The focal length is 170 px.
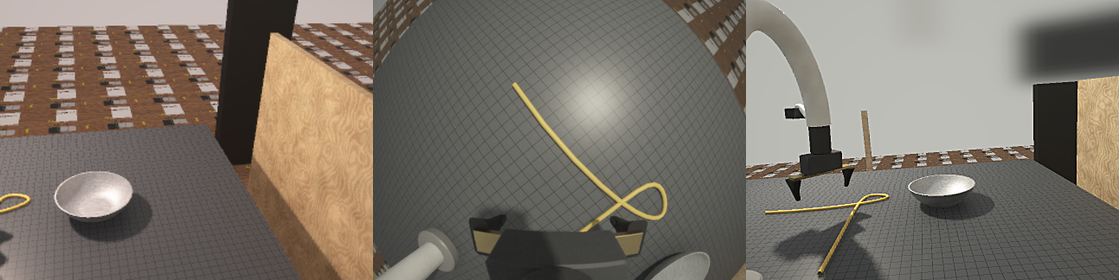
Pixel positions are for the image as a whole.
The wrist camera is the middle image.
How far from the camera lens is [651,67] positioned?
0.697 ft

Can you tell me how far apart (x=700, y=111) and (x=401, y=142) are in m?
0.531

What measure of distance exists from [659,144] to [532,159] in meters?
0.175

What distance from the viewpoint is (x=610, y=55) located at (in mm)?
215

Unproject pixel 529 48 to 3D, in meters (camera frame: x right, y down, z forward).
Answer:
(-0.043, -0.132, 0.219)

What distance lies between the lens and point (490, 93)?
8.63 inches

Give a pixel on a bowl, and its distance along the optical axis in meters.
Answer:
[678,273], 0.197 meters

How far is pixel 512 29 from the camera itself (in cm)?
22.1

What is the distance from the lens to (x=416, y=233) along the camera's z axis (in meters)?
0.220

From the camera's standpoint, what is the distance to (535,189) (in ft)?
0.702

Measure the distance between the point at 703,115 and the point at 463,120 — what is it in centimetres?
37.7

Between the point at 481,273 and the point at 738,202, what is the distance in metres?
0.529

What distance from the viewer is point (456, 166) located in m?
0.219

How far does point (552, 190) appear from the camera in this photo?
0.213 m

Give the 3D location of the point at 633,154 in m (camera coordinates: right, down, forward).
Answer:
(0.098, 0.019, 0.211)
